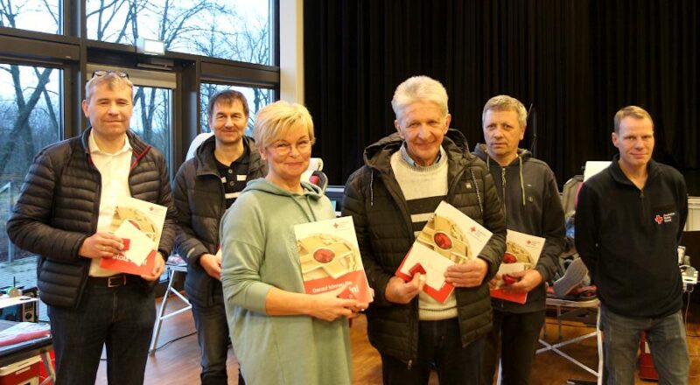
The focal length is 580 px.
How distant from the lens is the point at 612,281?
7.43 feet

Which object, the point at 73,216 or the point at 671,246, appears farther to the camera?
the point at 671,246

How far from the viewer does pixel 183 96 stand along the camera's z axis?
5.32 m

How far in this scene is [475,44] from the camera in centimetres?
591

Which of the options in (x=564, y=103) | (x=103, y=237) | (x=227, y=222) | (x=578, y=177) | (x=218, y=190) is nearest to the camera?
(x=227, y=222)

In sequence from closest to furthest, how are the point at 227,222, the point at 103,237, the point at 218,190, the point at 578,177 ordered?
the point at 227,222 < the point at 103,237 < the point at 218,190 < the point at 578,177

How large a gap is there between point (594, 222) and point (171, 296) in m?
4.05

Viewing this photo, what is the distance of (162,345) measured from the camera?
3945mm

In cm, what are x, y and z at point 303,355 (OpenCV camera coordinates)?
(-11, 39, 139)

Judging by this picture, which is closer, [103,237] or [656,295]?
[103,237]

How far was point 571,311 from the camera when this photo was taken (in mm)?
4043

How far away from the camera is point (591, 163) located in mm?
3625

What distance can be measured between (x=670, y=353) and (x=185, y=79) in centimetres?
444

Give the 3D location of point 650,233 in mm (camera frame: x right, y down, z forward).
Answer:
(1146, 155, 2203)

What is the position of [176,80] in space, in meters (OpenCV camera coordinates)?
(-1.57, -1.01, 5.23)

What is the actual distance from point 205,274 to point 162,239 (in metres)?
0.20

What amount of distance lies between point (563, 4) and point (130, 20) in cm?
396

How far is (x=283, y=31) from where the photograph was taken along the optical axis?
6258 mm

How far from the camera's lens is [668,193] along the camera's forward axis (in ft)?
7.38

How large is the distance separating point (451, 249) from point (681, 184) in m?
1.22

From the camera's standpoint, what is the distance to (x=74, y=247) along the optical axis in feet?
5.82

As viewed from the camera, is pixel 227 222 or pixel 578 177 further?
pixel 578 177

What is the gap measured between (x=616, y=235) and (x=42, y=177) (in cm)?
205
